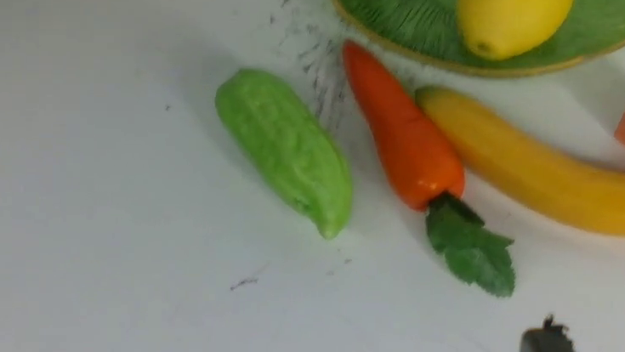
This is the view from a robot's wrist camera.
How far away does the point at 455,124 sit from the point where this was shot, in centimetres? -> 46.2 cm.
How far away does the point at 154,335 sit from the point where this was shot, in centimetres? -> 44.5 cm.
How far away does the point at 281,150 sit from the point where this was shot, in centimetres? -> 44.6 cm.
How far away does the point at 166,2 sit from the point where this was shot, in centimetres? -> 56.7 cm.
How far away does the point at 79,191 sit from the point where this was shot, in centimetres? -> 49.5 cm.
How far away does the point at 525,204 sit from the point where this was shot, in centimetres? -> 45.1 cm.
